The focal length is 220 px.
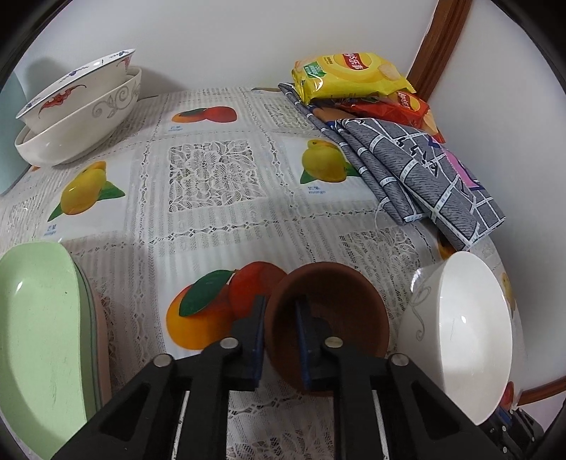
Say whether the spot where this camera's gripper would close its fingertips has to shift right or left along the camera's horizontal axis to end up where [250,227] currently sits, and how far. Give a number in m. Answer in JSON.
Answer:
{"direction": "left", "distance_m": 0.021}

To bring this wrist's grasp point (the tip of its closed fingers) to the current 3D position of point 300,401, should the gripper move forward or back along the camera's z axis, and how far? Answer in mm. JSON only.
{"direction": "back", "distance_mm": 27}

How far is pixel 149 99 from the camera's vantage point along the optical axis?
24.2 cm

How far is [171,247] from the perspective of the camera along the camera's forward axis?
0.13 m

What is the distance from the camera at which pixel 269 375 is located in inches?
4.28

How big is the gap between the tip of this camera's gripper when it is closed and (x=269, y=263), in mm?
27

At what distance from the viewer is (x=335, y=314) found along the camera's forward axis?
0.13 m

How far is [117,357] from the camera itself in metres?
0.09

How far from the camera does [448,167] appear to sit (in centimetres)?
22.8

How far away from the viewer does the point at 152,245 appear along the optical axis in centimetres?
13.2

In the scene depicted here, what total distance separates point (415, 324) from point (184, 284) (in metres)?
0.14

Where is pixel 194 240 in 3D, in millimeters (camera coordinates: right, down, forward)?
(-58, -4, 141)

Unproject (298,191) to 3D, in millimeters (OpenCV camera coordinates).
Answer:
(16, -47, 184)

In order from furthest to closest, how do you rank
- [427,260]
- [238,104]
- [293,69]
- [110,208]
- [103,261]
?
1. [293,69]
2. [238,104]
3. [427,260]
4. [110,208]
5. [103,261]

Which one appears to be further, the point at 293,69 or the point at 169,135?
the point at 293,69

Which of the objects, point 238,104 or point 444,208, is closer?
point 444,208

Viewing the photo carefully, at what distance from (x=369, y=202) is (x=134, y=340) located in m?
0.23

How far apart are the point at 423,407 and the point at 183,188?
0.652 feet

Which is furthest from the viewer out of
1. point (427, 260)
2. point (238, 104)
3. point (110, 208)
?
point (238, 104)

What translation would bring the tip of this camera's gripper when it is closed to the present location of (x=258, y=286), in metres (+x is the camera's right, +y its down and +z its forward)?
(-0.013, -0.010, 0.003)

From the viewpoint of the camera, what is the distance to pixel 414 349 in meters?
0.09

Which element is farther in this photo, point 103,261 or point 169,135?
point 169,135

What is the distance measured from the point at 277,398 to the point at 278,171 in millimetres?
180

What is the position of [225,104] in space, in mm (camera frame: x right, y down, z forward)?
(-75, -200, 252)

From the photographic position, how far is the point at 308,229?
0.17 meters

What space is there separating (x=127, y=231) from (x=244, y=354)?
0.411 feet

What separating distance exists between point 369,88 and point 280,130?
156 millimetres
